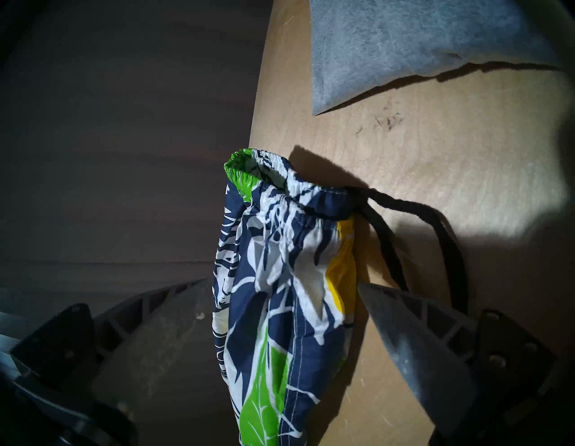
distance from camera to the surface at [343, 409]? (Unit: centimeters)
15.4 cm
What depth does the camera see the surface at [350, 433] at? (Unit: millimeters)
144 mm
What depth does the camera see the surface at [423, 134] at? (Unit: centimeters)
10.4 cm
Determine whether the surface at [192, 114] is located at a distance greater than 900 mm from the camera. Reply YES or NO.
NO
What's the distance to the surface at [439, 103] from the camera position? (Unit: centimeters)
9.4 cm
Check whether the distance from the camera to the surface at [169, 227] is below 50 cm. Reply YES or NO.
NO
